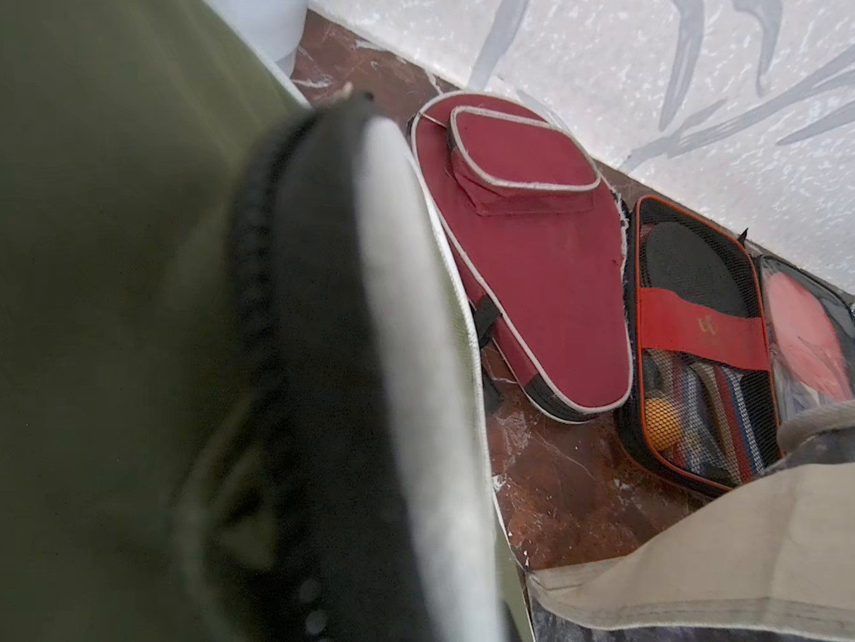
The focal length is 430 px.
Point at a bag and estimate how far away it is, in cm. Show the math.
Position in the image: (524, 200)
Edges: (486, 95), (598, 413)
Apparent size = sqrt((598 - 486)^2 + (413 - 95)^2) = 337 px
Real size: about 27.7 cm
Distance = focal length * real size / apparent size = 430 * 27.7 / 337 = 35.3 cm
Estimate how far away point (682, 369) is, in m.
0.381
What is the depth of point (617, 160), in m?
0.518
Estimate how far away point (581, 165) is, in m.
0.380
